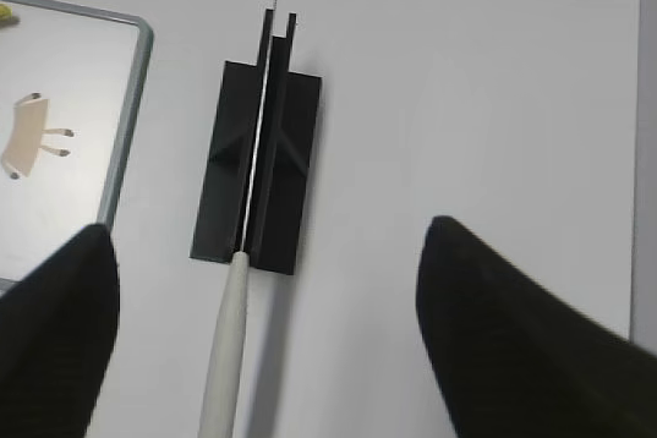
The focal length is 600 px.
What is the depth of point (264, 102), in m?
0.35
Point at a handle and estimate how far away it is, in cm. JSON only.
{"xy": [218, 415], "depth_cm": 32.2}
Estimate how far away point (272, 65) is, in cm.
35.5
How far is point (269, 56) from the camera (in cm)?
34.8
